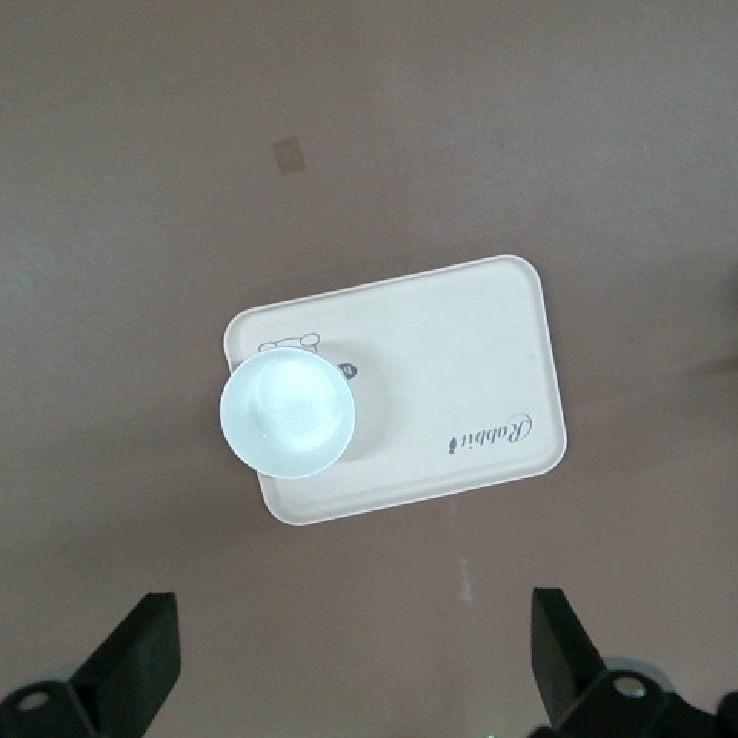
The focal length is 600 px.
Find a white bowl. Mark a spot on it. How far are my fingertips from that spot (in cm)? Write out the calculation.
Where the fingertips would meet: at (357, 601), depth ≈ 16.4 cm
White bowl: at (286, 403), depth ≈ 56.7 cm
Forward = object depth - fingertip depth = 56.7 - 16.4 = 40.3 cm
Right of the fingertips ≈ -9.3 cm
Down from the fingertips ≈ -3.6 cm
Straight-line distance = √(forward² + right² + down²) = √(40.3² + (-9.3)² + (-3.6)²) = 41.5 cm
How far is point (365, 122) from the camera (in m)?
0.542
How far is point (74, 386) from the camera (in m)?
0.574
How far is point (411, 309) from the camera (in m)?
0.570
